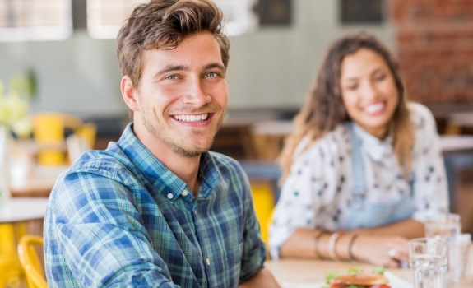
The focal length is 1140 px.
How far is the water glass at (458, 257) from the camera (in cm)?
228.5
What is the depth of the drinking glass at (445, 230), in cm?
233.9
